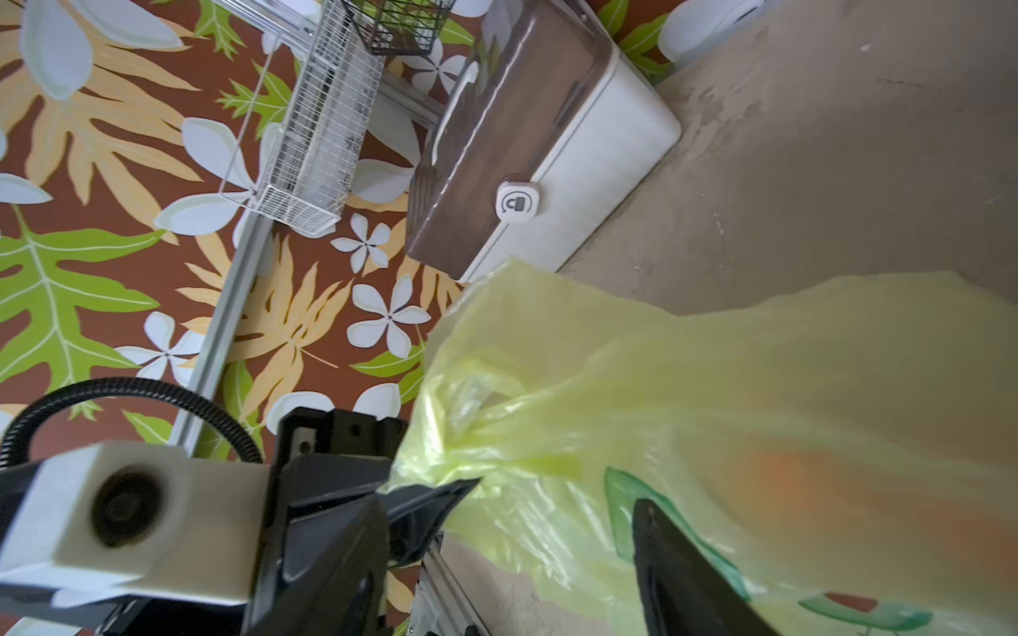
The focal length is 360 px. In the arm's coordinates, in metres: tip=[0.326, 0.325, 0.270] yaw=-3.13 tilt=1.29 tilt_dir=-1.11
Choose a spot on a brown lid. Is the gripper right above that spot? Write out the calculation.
Brown lid: at (542, 49)
Going straight down, the gripper lands at: (865, 550)
Gap right in the picture ≈ -0.015 m
Gap up in the picture ≈ 0.354 m
Picture right, in the arm's axes = (cos(yaw), sin(yaw)) = (cos(-3.13), sin(-3.13)) = (-1.000, -0.012)
Picture up, in the arm's axes = (-sin(yaw), cos(yaw)) = (0.012, -1.000)
Move = gap right * picture right + gap up * picture up = -0.015 * (-1.000, -0.012) + 0.354 * (0.012, -1.000) = (0.019, -0.354) m
Target = tip + move = (0.326, 0.325) + (0.019, -0.354) = (0.345, -0.029) m
Distance to move = sqrt(0.019^2 + (-0.354)^2) = 0.355 m
Lined up (within 0.02 m)? 0.355 >= 0.02, so no
